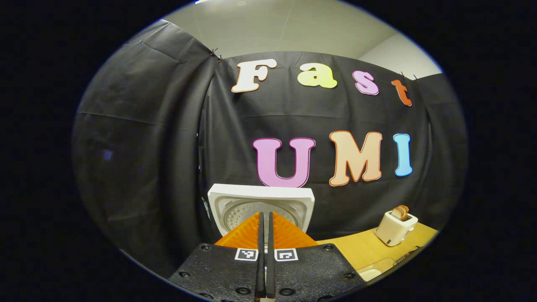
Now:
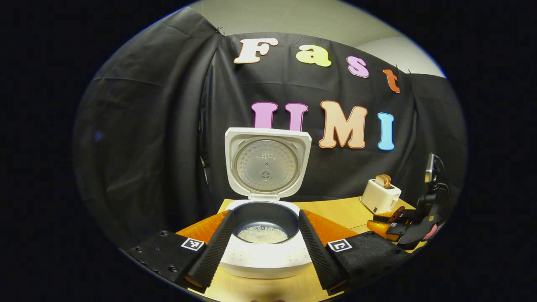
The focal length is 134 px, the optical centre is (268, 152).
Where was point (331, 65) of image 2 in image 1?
[337, 85]
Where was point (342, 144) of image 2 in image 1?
[356, 179]
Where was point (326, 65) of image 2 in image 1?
[331, 86]
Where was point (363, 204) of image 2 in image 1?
[378, 238]
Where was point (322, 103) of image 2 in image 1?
[331, 135]
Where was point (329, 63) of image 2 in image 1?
[334, 83]
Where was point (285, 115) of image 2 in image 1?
[291, 153]
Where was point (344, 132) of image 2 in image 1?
[357, 165]
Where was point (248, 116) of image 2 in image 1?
[249, 155]
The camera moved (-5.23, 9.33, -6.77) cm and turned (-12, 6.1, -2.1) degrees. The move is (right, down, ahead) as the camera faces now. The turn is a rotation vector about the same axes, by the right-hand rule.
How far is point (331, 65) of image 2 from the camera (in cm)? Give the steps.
Same point in image 1: (337, 85)
Lens distortion: too large to triangulate
Estimated depth ≈ 60.1 cm
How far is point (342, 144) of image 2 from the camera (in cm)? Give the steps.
Same point in image 1: (356, 179)
Lens distortion: too large to triangulate
Estimated depth ≈ 68.5 cm
